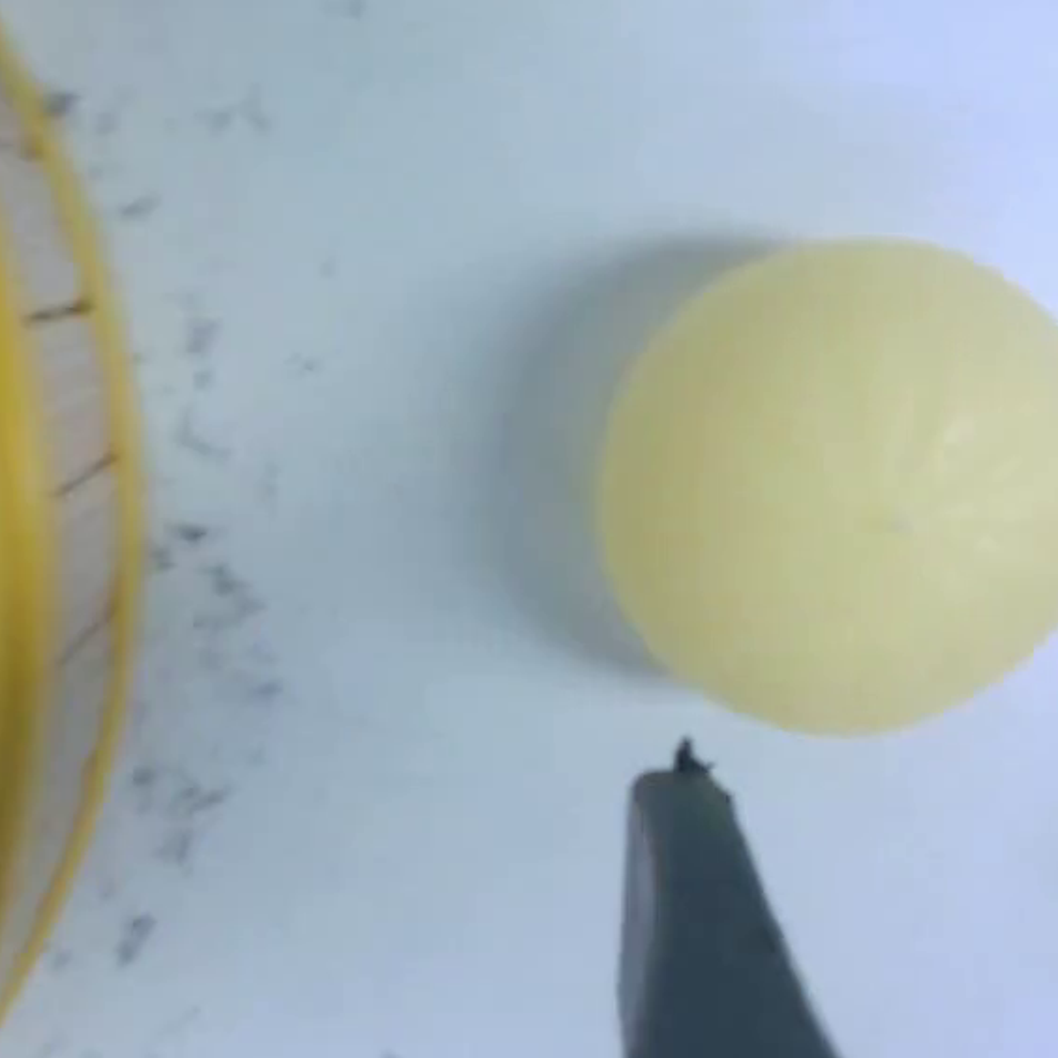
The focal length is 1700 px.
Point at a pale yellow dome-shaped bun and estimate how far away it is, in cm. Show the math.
Location: (858, 445)
Edge pixels: (855, 242), (855, 732)
Size in pixels = 732 - 242 = 490 px
Physical size ~ 5.3 cm
Distance from the camera = focal length * physical size / size in pixels = 1700 * 5.3 / 490 = 18.4 cm
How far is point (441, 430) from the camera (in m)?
0.21
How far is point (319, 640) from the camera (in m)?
0.22
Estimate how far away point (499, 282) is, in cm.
21.1
